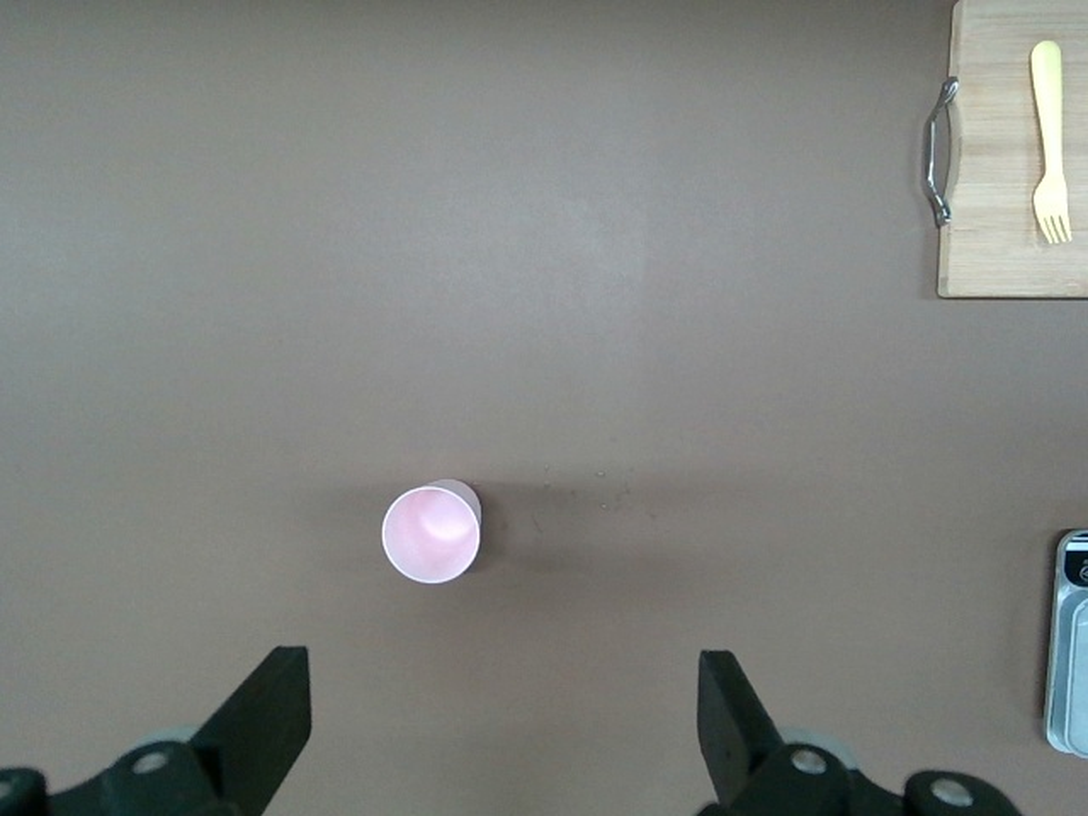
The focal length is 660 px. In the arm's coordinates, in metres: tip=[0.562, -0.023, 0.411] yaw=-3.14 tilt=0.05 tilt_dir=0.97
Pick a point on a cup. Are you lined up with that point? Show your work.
Cup: pixel (432, 526)
Going straight down, the gripper lands at: (552, 422)
Error right in the image ≈ -0.108 m
Error up in the image ≈ -0.089 m
Image right, in the arm's axes = (cos(yaw), sin(yaw)) = (cos(-3.14), sin(-3.14)) = (-1.000, -0.002)
Image up, in the arm's axes = (-sin(yaw), cos(yaw)) = (0.002, -1.000)
Move = error right × image right + error up × image up = -0.108 × (-1.000, -0.002) + (-0.089) × (0.002, -1.000) = (0.108, 0.089) m
New position = tip + move = (0.562, -0.023) + (0.108, 0.089) = (0.670, 0.066) m
Distance to move = √(0.108² + 0.089²) = 0.140 m
Lined up (within 0.02 m)? 0.140 ≥ 0.02, so no
